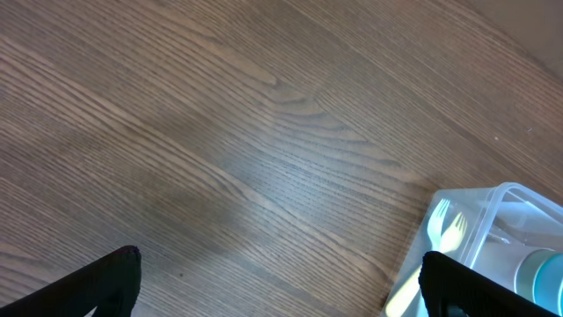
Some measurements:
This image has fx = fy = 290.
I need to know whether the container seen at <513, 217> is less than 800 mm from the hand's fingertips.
yes
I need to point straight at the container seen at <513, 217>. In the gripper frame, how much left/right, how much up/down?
right: 278 mm / down: 139 mm
